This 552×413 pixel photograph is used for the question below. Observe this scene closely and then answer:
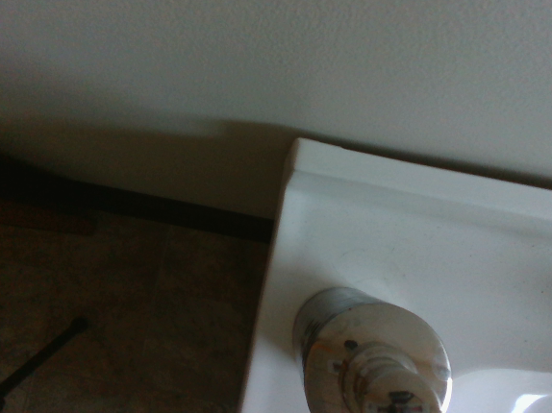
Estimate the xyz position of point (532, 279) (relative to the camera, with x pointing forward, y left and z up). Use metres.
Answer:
(0.379, -0.167, -0.048)

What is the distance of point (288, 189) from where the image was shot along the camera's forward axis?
375 millimetres

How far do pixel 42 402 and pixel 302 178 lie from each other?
1070 mm

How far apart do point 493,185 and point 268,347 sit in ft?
0.558

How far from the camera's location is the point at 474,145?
318 mm

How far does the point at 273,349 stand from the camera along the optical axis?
1.222ft

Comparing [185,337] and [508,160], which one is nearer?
[508,160]

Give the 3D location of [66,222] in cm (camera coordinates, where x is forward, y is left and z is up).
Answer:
(112.3, 39.6, -3.0)

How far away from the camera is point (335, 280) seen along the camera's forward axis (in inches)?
14.82

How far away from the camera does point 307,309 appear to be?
0.348 m

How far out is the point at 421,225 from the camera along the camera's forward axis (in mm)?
379

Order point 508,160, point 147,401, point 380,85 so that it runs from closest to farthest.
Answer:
point 380,85 < point 508,160 < point 147,401

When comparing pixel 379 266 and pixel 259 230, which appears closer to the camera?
pixel 379 266

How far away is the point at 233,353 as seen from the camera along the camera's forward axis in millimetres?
1214

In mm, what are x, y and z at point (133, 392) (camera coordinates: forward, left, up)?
(1208, 290, -379)

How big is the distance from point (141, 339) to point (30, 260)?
28.4 cm

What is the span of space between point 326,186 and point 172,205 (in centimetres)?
86.8

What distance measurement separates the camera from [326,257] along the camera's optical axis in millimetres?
377

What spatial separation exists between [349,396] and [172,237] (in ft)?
3.417

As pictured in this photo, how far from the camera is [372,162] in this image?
1.117 feet

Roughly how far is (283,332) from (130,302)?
91.1cm

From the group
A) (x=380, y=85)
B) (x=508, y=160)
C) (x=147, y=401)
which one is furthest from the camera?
(x=147, y=401)
